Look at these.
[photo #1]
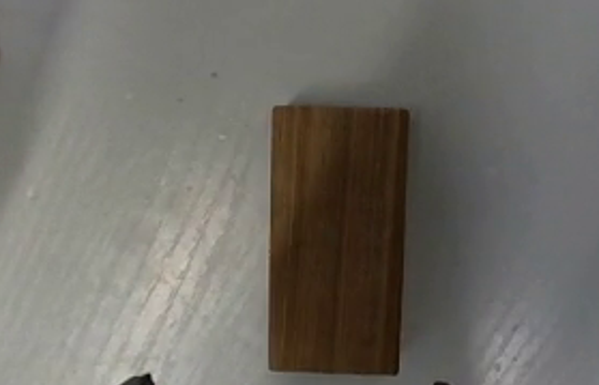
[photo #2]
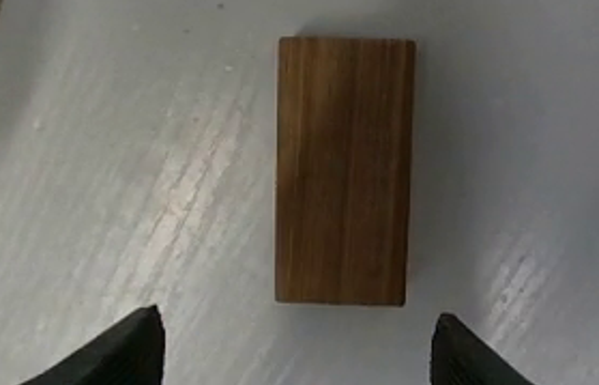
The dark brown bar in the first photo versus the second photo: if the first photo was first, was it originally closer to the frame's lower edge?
Yes
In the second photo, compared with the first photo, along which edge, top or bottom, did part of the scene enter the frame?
Bottom
